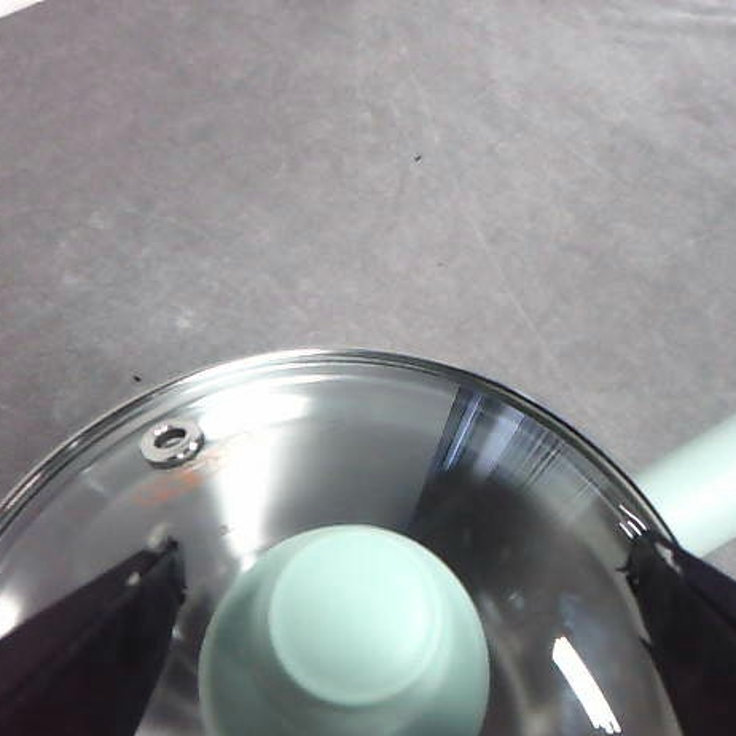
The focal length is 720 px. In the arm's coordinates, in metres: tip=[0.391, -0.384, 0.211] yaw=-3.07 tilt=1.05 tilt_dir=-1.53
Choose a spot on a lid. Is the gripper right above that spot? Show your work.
Lid: pixel (254, 453)
Going straight down, the gripper lands at: (414, 556)
Error right in the image ~ -0.034 m
Error up in the image ~ 0.037 m
Image right, in the arm's axes = (cos(yaw), sin(yaw)) = (cos(-3.07), sin(-3.07)) = (-0.997, -0.072)
Image up, in the arm's axes = (-sin(yaw), cos(yaw)) = (0.072, -0.997)
Move = error right * image right + error up * image up = -0.034 * (-0.997, -0.072) + 0.037 * (0.072, -0.997) = (0.037, -0.034) m
New position = tip + move = (0.391, -0.384) + (0.037, -0.034) = (0.428, -0.418) m
Length of the move = sqrt(0.037**2 + (-0.034)**2) = 0.050 m
Lined up (within 0.02 m)? 0.050 >= 0.02, so no
